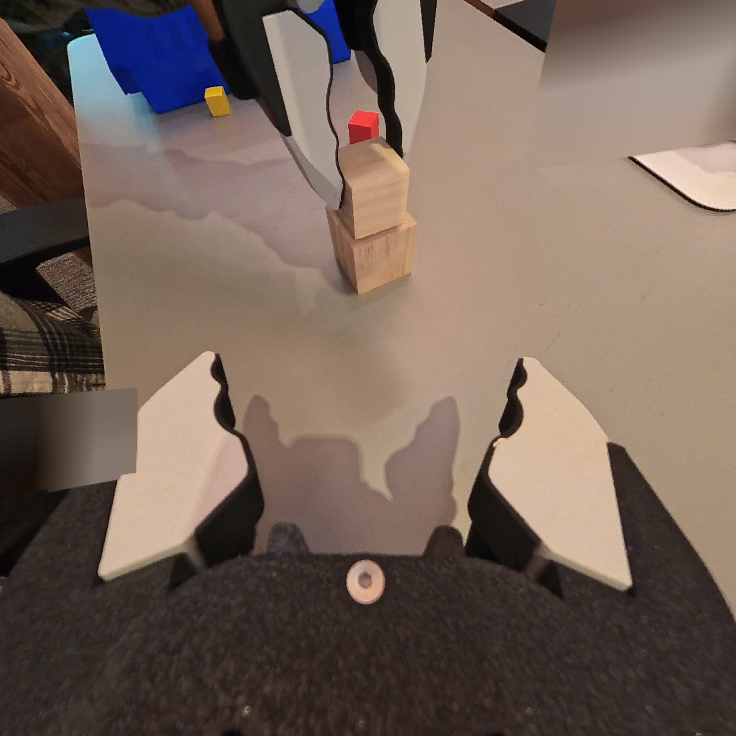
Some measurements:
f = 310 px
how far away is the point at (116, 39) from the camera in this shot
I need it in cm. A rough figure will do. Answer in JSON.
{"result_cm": 31}
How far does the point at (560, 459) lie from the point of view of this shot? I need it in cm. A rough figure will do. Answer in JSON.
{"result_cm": 8}
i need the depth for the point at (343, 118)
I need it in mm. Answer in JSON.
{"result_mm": 364}
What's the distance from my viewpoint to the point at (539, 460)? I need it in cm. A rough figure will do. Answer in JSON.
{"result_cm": 8}
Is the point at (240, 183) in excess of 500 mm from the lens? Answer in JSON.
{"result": false}
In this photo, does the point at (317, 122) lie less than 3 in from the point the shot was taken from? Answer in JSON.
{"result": false}
